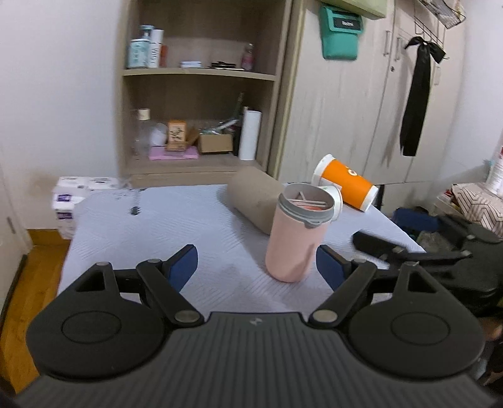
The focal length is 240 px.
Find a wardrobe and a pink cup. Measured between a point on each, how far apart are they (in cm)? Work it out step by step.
Wardrobe: pixel (346, 108), depth: about 71.0 cm
Pink cup: pixel (297, 233), depth: about 23.1 cm
Difference in the image plane: about 42.2 cm
Depth difference = 71.0 - 23.1 = 47.9 cm
Distance = sqrt(difference in the image plane^2 + depth difference^2) = sqrt(42.2^2 + 47.9^2) = 63.8 cm
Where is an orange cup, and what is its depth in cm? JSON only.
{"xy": [358, 193], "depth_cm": 44.6}
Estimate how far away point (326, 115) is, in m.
0.703
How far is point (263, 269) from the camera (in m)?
0.291
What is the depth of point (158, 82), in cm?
78.1
